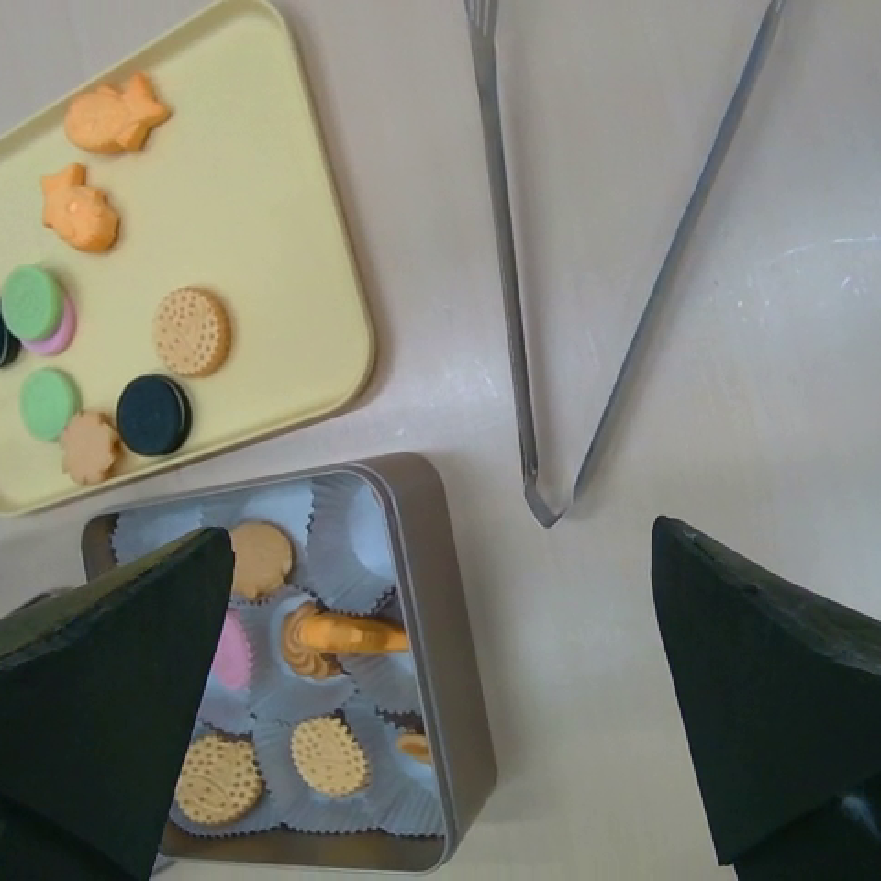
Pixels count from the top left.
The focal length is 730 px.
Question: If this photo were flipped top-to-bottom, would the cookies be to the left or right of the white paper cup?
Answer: left

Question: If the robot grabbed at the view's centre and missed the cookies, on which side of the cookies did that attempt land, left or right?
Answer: right

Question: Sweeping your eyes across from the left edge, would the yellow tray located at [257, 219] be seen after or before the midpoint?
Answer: before

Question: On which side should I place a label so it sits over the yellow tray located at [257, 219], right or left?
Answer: left

